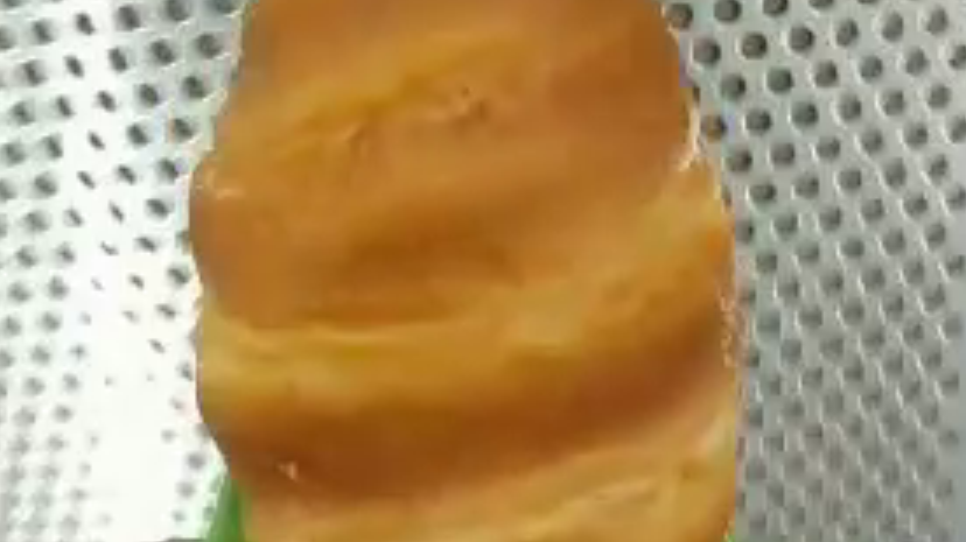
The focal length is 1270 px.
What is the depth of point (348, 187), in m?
0.10
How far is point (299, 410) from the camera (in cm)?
9.8
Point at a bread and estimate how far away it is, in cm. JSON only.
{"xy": [474, 400], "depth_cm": 9.6}
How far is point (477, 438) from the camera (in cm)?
9.6
